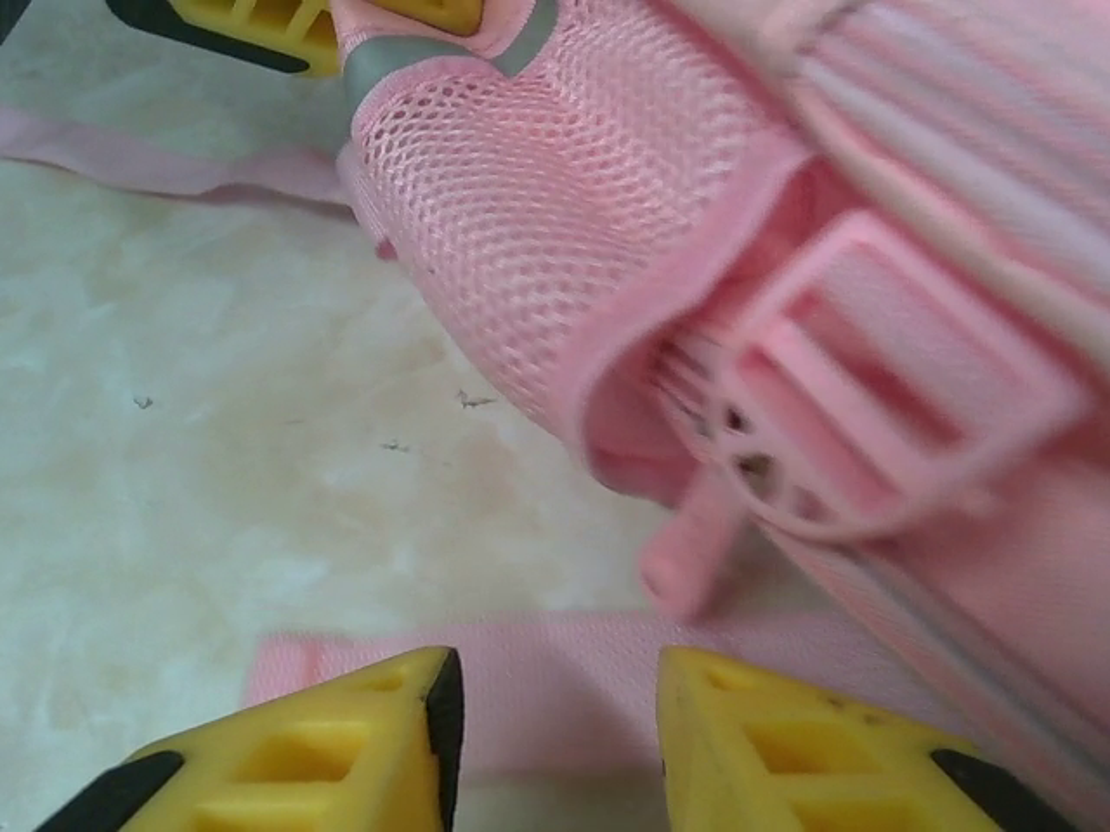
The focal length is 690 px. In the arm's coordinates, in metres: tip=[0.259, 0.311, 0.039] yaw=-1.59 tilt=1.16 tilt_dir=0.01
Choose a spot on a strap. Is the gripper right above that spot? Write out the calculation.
Strap: pixel (561, 683)
Where the gripper would land: (571, 741)
Offset right in the image ~ -0.002 m
Offset up in the image ~ 0.009 m
Image right, in the arm's axes = (cos(yaw), sin(yaw)) = (cos(-1.59), sin(-1.59)) = (-0.019, -1.000)
Image up, in the arm's axes = (-sin(yaw), cos(yaw)) = (1.000, -0.019)
Move = offset right * image right + offset up * image up = -0.002 * (-0.019, -1.000) + 0.009 * (1.000, -0.019) = (0.009, 0.002) m
Goal = tip + move = (0.259, 0.311) + (0.009, 0.002) = (0.268, 0.313) m
Distance to move = sqrt(0.009**2 + 0.002**2) = 0.009 m
Lined up (within 0.02 m)? 0.009 < 0.02, so yes
